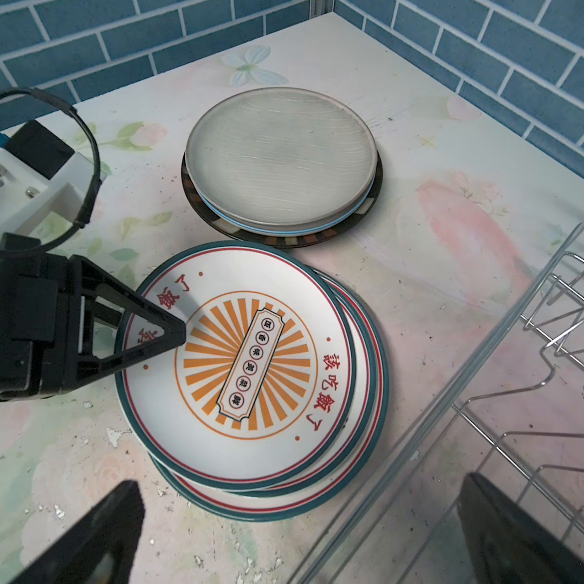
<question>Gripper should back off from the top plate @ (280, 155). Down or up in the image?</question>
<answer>down</answer>
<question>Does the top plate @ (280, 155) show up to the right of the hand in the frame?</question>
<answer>no</answer>
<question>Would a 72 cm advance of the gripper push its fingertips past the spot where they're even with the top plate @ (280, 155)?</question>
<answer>yes</answer>
